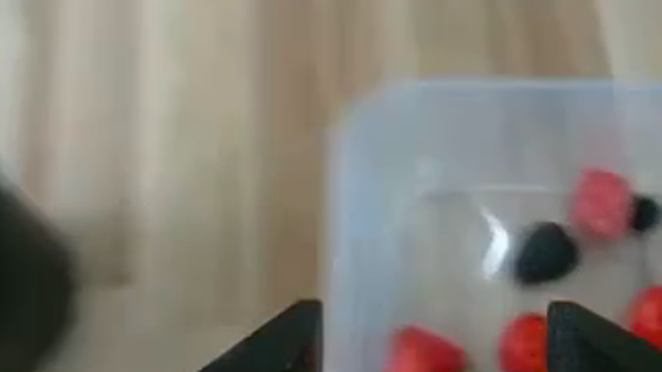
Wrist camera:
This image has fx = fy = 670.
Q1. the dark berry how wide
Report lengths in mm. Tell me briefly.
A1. Best guess: 26 millimetres.

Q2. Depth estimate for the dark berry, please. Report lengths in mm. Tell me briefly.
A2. The dark berry sits about 253 millimetres away.

